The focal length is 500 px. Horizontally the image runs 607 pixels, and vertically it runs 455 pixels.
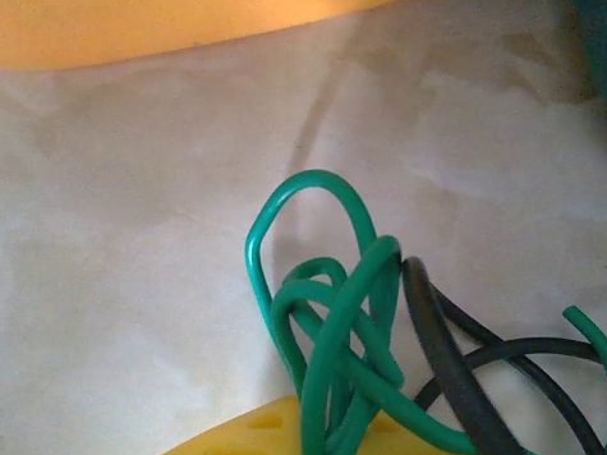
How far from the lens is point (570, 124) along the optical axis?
11.7 centimetres

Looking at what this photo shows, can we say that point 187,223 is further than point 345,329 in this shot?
Yes

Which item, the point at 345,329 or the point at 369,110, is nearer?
the point at 345,329

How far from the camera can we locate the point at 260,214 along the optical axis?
101 millimetres

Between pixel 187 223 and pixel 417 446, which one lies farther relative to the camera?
pixel 187 223

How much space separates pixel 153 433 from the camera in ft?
0.311

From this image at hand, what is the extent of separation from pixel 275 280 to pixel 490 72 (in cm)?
7.2

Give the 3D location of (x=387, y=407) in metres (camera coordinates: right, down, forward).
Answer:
(0.011, 0.023, 0.064)

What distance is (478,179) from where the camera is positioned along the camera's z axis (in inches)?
4.41

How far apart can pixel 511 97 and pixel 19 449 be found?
5.04 inches

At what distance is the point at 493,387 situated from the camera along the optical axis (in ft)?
0.324

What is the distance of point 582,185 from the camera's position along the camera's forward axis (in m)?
0.112

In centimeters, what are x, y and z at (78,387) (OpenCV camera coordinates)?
(-4.3, 3.1, 9.7)

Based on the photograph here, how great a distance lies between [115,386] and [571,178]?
0.107 meters

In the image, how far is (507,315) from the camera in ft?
0.338

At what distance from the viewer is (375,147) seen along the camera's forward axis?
0.114 meters
